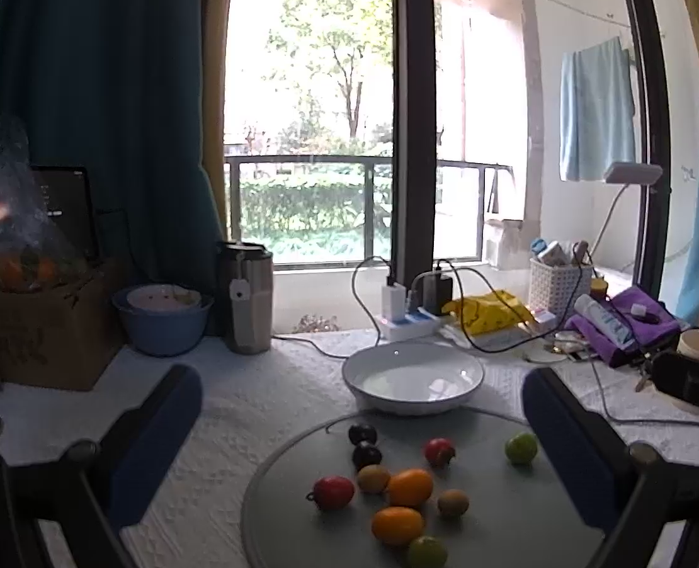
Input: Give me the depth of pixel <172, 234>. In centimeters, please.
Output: 57.3 cm
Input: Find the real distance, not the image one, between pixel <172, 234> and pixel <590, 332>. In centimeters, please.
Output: 68.4 cm
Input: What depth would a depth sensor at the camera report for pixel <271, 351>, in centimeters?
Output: 59.7 cm
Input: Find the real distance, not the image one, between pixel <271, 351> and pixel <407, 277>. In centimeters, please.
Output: 30.7 cm
